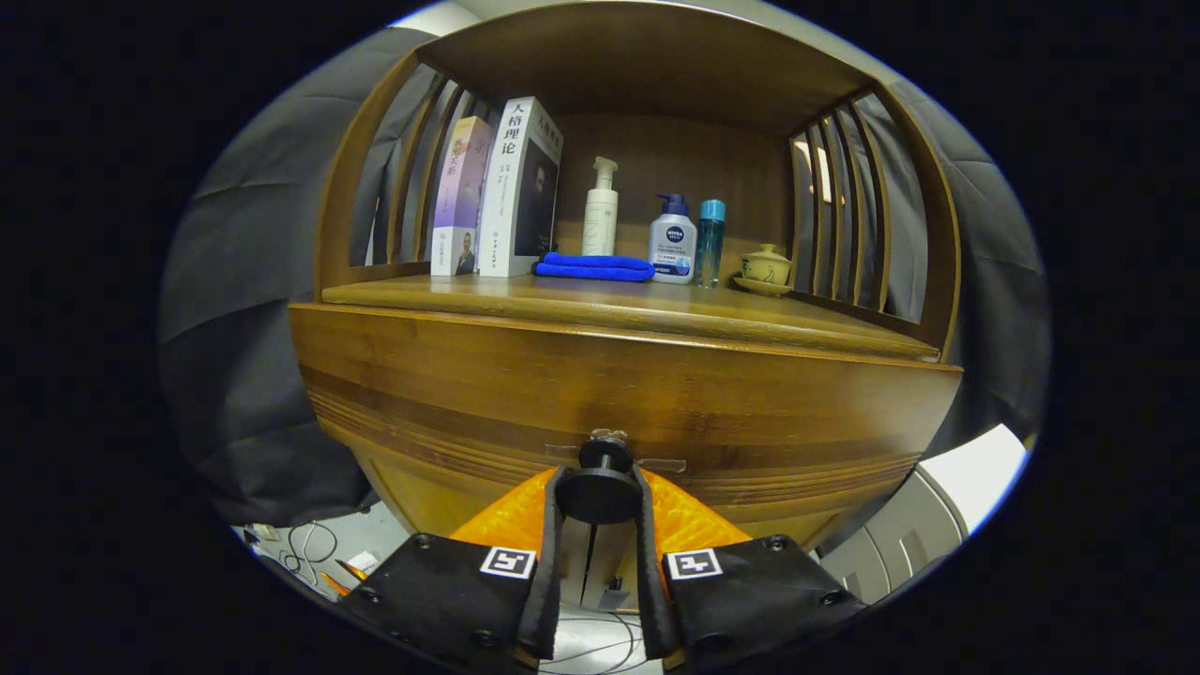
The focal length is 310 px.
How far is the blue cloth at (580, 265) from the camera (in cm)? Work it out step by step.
True size: about 13.5 cm
Endpoints: (537, 263), (653, 270)
Apparent size = sqrt((653 - 537)^2 + (270 - 263)^2) = 116 px
Distance from the camera = focal length * true size / apparent size = 310 * 13.5 / 116 = 36.1 cm
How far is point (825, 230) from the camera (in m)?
0.33
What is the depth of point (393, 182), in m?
0.54
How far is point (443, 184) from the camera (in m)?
0.26
